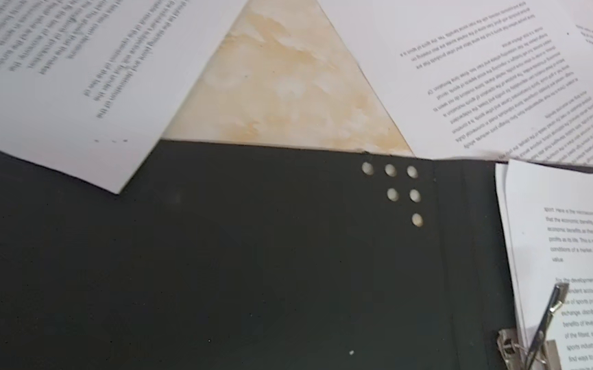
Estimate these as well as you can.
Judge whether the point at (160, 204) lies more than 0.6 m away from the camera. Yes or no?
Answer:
no
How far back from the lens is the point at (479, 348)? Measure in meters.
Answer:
0.250 m
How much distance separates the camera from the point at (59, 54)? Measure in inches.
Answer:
10.9 in
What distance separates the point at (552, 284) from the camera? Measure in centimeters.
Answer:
26.5 cm
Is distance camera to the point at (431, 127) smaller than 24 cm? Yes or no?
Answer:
no
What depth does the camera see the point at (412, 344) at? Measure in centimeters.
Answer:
24.6 cm
